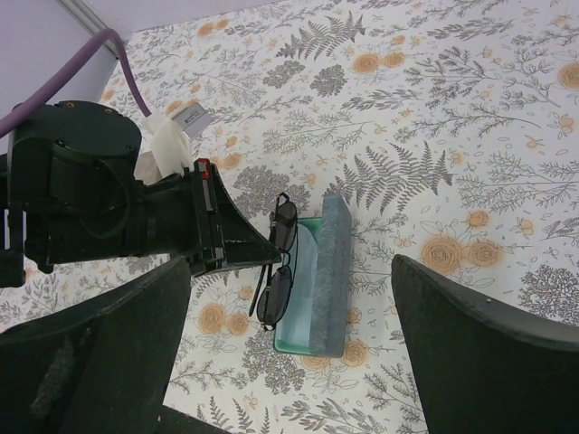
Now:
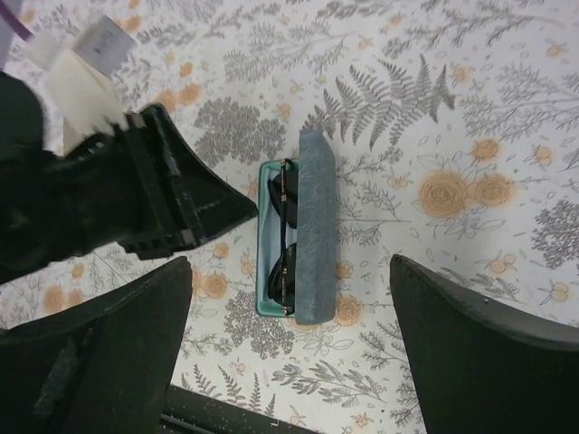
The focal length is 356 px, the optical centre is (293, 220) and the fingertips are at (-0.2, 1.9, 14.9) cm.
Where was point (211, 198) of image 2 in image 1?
[240, 237]
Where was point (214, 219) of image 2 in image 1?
[241, 254]
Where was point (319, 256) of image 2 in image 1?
[333, 296]
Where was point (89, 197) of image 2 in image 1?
[156, 214]
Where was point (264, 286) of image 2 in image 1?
[282, 325]
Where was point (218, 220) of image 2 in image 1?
[244, 255]
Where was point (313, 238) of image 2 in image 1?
[329, 279]
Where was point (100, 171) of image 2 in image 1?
[168, 197]
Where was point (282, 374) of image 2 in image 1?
[291, 410]
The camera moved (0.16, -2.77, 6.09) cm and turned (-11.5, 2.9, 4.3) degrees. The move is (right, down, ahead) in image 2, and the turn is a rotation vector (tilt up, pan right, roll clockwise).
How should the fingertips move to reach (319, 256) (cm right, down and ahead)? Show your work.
Same point in image 1: (333, 296)
Lens distortion: small
With the camera's turn undone = (333, 296) rotated by (11.5, -2.9, -4.3) degrees = (317, 221)
Disparity in y = 221 - 256 = -35 px
Pixels from centre = 221 - 220 = 1 px
Depth = (focal length * move down - pixels from centre * move ahead) / disparity = (356 * (-2.77) - 1 * 6.09) / (-35) = (-986.12 - 6.09) / (-35) = -992.21 / (-35) = 28.3 cm
Right of the camera = (x - centre x) * depth / focal length = (319 - 293) * 28.3 / 356 = 2.1 cm
Down from the camera = (y - centre y) * depth / focal length = (256 - 220) * 28.3 / 356 = 2.9 cm
Offset = (right, down, depth) - fingertips = (2.1, 2.9, 28.3) - (-0.2, 1.9, 14.9) = (2.3, 1.0, 13.4) cm
Between the fingers? no
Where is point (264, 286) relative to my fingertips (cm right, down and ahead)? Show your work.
Same point in image 1: (282, 325)
Lens distortion: small
With the camera's turn undone = (282, 325) rotated by (11.5, -2.9, -4.3) degrees = (270, 252)
Disparity in y = 252 - 286 = -34 px
Pixels from centre = 252 - 220 = 32 px
Depth = (focal length * move down - pixels from centre * move ahead) / disparity = (356 * (-2.77) - 32 * 6.09) / (-34) = (-986.12 - 194.88) / (-34) = -1181 / (-34) = 34.7 cm
Right of the camera = (x - centre x) * depth / focal length = (264 - 293) * 34.7 / 356 = -2.8 cm
Down from the camera = (y - centre y) * depth / focal length = (286 - 220) * 34.7 / 356 = 6.4 cm
Offset = (right, down, depth) - fingertips = (-2.8, 6.4, 34.7) - (-0.2, 1.9, 14.9) = (-2.6, 4.5, 19.8) cm
Between the fingers? no
